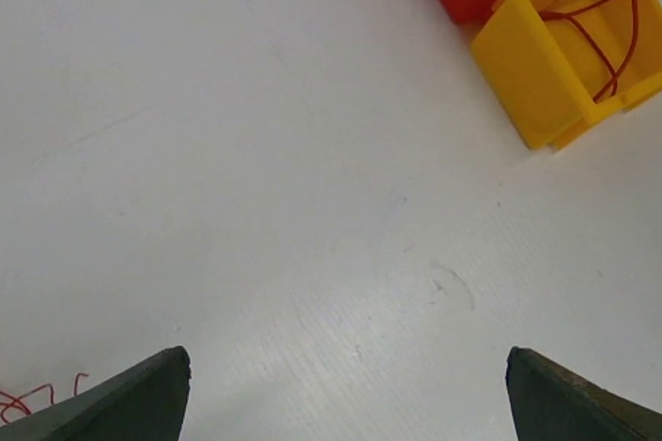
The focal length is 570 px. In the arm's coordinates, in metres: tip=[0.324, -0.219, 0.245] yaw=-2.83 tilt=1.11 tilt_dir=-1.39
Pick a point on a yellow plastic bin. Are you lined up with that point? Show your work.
Yellow plastic bin: at (545, 74)
Spot straight below the gripper: (259, 393)
Offset right in the picture: about 0.189 m
Offset up in the picture: about 0.224 m
Picture right, in the arm's axes = (cos(yaw), sin(yaw)) = (cos(-2.83), sin(-2.83)) = (-0.952, -0.307)
Picture up, in the arm's axes = (-sin(yaw), cos(yaw)) = (0.307, -0.952)
Move = offset right * picture right + offset up * picture up = 0.189 * (-0.952, -0.307) + 0.224 * (0.307, -0.952) = (-0.111, -0.271) m
New position = tip + move = (0.324, -0.219) + (-0.111, -0.271) = (0.213, -0.490) m
Length of the move = sqrt((-0.111)^2 + (-0.271)^2) = 0.293 m
Lined up (within 0.02 m)? 0.293 >= 0.02, so no
